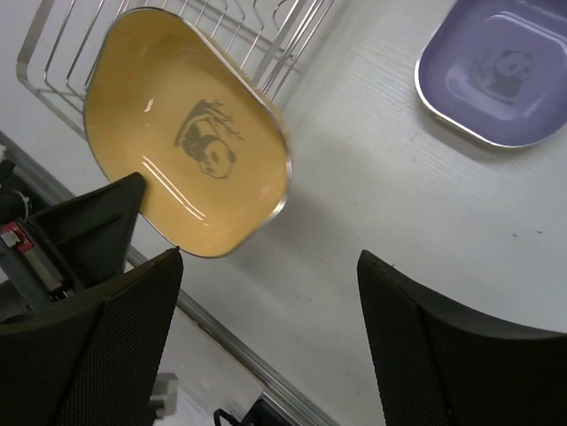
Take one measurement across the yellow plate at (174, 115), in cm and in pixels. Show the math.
Real span ≈ 14.5 cm
Edges: (102, 50), (265, 221)
Span in the image = √((265 − 102)² + (221 − 50)²) = 236 px
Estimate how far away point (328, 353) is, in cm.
42.7
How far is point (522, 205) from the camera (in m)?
0.35
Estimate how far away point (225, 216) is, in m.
0.26
